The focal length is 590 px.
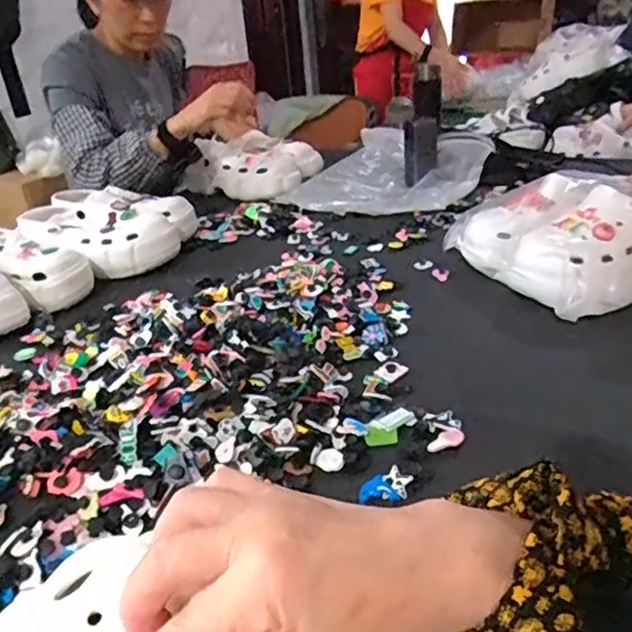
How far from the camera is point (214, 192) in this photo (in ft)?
4.356

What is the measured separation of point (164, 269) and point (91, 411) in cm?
42.3

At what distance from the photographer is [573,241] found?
26.89 inches

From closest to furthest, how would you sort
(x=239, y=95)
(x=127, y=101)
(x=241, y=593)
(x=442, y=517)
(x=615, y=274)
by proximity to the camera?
1. (x=241, y=593)
2. (x=442, y=517)
3. (x=615, y=274)
4. (x=239, y=95)
5. (x=127, y=101)

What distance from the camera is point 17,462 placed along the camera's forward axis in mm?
526

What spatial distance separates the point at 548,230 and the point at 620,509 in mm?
506

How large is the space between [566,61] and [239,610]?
2.449 meters

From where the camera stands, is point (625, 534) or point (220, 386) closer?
point (625, 534)

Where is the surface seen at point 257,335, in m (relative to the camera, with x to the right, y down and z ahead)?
(-0.062, 0.021, 0.632)

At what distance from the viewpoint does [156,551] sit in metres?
0.234

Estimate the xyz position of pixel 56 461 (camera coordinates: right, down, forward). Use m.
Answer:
(-0.226, 0.127, 0.514)

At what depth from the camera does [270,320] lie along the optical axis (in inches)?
25.52

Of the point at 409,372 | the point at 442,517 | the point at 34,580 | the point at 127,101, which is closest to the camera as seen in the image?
the point at 442,517

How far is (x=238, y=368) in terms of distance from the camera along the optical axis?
2.003ft

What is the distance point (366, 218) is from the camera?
1.081m

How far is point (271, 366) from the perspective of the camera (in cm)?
60.9

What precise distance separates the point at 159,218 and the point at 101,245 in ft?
0.341

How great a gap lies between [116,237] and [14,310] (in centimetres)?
19.0

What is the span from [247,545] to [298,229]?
2.855ft

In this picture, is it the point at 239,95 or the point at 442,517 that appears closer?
the point at 442,517

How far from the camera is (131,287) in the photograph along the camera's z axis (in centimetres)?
88.1

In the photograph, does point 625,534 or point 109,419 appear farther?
point 109,419

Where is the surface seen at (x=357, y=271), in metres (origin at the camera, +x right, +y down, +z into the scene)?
(0.060, -0.064, 0.859)
